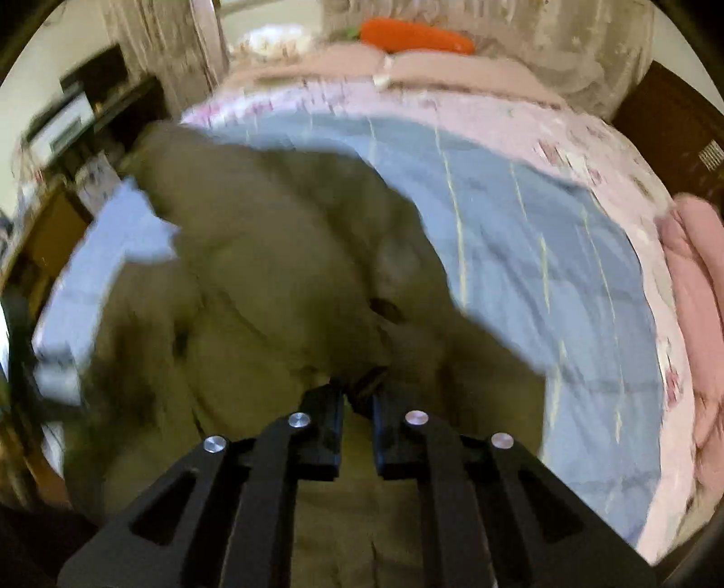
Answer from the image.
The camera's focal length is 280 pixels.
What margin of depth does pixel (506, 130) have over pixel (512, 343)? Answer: Just about 0.268 meters.
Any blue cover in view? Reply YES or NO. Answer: YES.
